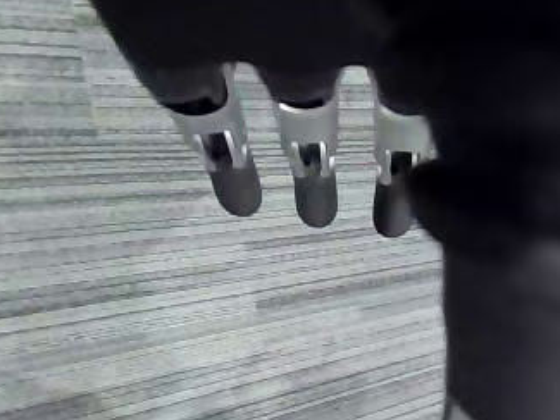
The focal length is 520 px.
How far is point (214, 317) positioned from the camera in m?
0.598

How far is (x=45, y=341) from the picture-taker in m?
0.533

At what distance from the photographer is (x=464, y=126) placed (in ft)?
0.202

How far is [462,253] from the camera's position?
0.063 meters

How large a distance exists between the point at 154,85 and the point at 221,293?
0.504 metres

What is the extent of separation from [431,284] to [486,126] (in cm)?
70.1

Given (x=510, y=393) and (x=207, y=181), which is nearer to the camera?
(x=510, y=393)

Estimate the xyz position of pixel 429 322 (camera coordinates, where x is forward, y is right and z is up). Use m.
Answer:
(0.707, 0.211, -0.159)

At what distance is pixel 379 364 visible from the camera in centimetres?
66.3

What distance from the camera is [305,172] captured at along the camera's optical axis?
177 millimetres

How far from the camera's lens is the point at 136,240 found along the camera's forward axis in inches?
23.04

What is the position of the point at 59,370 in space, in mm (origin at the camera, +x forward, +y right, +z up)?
(531, -214, -160)

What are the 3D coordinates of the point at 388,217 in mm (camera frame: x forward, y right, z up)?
(198, 41, -3)

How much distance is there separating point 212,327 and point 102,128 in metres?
0.236

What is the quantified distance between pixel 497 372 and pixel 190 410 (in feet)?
1.822

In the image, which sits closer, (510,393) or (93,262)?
(510,393)

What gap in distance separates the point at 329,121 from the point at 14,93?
49.5 centimetres

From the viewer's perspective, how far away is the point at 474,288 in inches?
2.44

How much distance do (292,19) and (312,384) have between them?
0.596 metres

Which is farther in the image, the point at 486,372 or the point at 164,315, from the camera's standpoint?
the point at 164,315

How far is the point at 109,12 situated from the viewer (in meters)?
0.090
